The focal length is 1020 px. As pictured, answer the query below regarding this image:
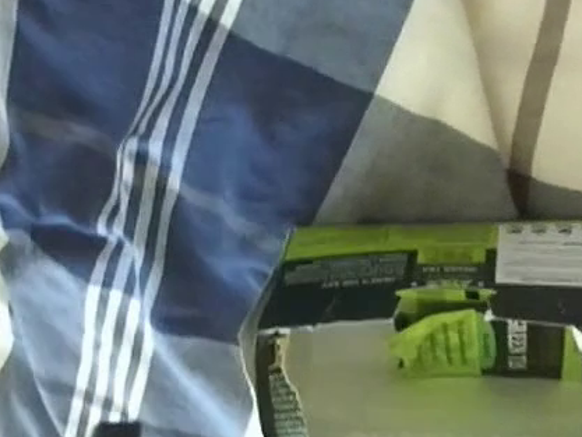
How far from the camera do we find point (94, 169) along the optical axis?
452 millimetres

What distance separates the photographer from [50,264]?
0.48 meters

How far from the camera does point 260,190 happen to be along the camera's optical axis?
0.43 metres

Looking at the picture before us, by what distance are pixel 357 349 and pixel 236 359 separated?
120 mm

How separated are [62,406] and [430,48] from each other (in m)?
0.28

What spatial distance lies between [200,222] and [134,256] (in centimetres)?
4.1

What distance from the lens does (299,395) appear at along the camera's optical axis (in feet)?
1.24

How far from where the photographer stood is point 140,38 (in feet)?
1.37

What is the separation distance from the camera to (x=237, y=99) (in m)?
0.41

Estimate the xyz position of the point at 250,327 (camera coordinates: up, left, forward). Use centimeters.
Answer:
(-4.0, 1.5, 37.1)

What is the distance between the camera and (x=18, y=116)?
44.7 centimetres

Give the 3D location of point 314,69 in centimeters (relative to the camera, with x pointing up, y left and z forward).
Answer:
(5.6, -0.9, 39.9)

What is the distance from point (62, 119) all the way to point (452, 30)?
0.554ft

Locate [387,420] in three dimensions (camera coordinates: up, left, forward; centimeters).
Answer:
(-7.7, -3.7, 38.6)

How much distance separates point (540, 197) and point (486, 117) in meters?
0.04

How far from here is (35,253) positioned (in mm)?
485

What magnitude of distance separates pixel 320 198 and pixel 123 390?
0.16 metres

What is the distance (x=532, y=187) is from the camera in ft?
1.38
